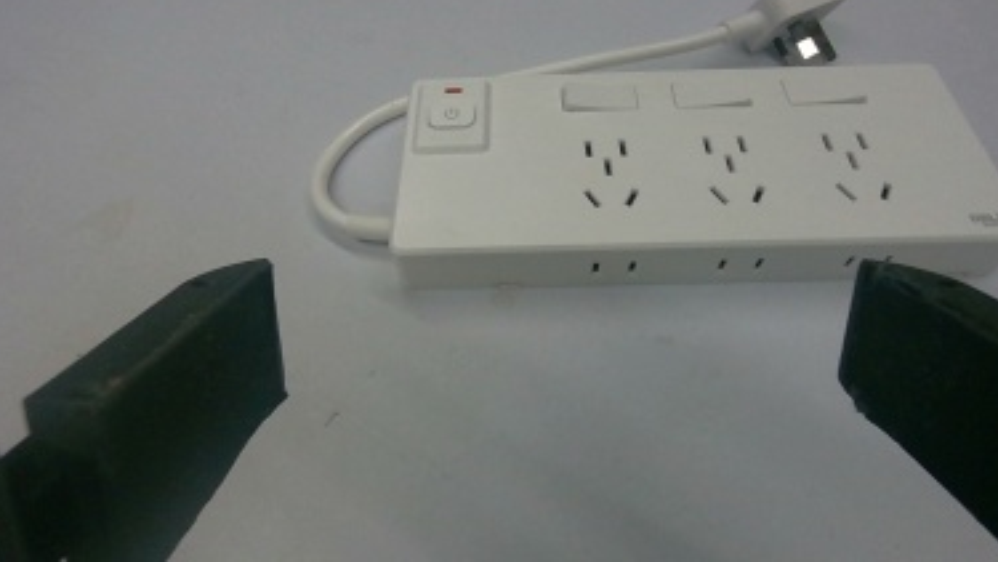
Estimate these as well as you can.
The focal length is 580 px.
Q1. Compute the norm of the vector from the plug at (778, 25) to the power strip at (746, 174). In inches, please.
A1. 3.5

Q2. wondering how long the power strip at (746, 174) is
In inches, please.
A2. 8.3

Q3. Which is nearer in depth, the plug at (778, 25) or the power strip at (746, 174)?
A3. power strip

